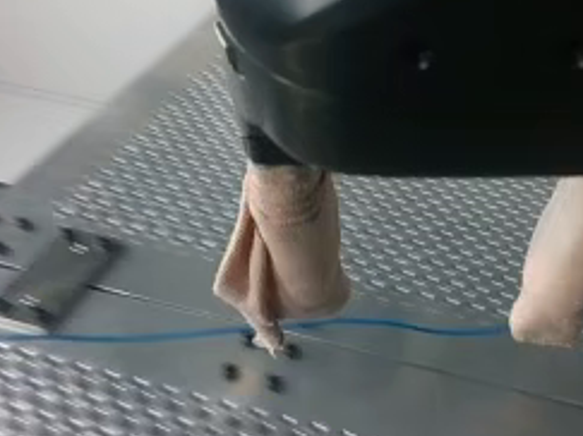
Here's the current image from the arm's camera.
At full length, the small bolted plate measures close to 98 millimeters.
